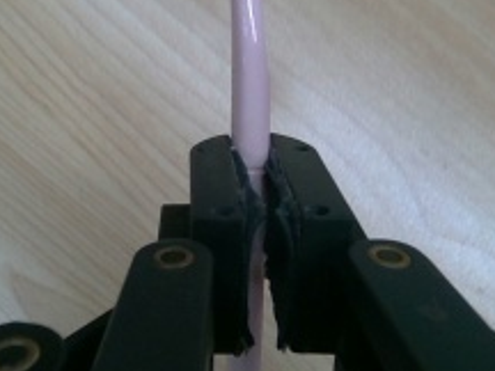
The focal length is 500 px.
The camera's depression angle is 84 deg.
